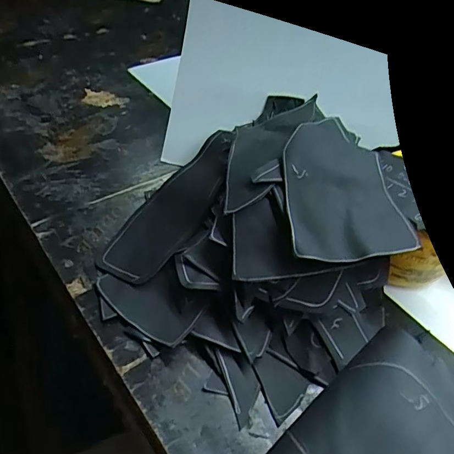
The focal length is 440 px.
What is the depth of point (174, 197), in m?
0.41
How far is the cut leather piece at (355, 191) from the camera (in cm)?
33.6
